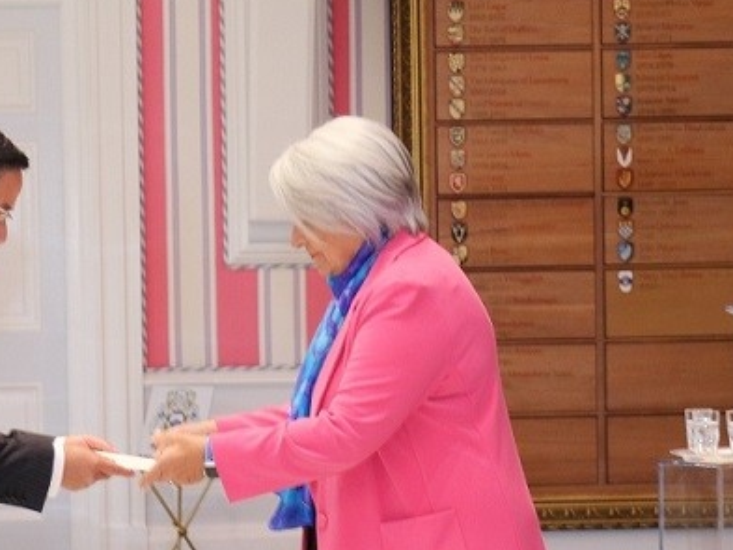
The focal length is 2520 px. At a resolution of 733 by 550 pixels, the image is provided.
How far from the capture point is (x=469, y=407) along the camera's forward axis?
165 inches

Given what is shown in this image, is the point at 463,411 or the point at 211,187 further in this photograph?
the point at 211,187

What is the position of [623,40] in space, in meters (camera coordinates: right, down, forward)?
(1.11, -1.01, 10.87)

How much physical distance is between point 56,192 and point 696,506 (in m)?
4.54

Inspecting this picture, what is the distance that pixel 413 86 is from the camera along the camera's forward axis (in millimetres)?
10821

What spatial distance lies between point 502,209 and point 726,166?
3.25 feet

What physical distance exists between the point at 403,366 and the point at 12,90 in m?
7.15

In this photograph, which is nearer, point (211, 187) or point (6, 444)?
point (6, 444)

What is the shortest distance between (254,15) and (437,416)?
21.4 feet

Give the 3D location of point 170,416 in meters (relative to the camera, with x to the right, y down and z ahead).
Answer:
(-0.84, 0.61, 10.84)

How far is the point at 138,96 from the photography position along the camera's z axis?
1087 cm

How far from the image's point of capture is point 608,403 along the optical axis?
10911 mm

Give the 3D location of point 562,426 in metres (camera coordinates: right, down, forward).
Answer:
(0.85, 0.66, 10.91)

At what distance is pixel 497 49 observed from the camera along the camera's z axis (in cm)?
1083

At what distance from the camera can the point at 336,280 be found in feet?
14.1

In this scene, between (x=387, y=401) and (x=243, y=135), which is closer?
(x=387, y=401)

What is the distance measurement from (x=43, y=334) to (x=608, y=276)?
2.47 m

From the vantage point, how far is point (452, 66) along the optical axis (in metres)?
10.8

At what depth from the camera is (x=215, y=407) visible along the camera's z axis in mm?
10925

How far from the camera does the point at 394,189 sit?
4211mm

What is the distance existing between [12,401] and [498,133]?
2409 mm
